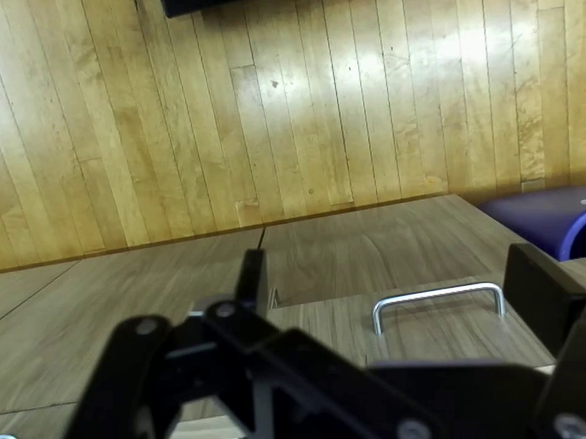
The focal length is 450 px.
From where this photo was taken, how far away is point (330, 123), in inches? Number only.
40.3
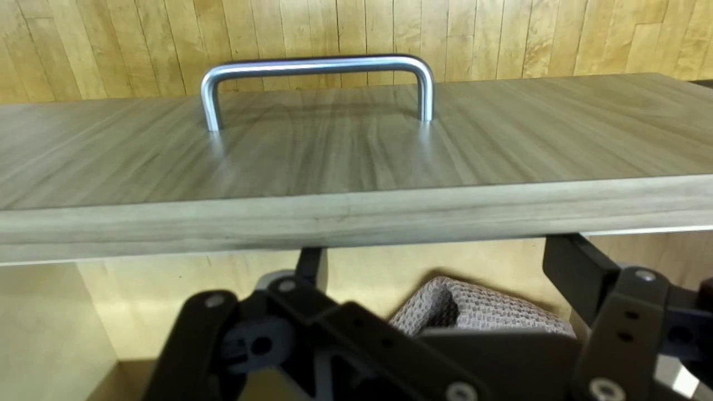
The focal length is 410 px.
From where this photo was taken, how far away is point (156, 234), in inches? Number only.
5.5
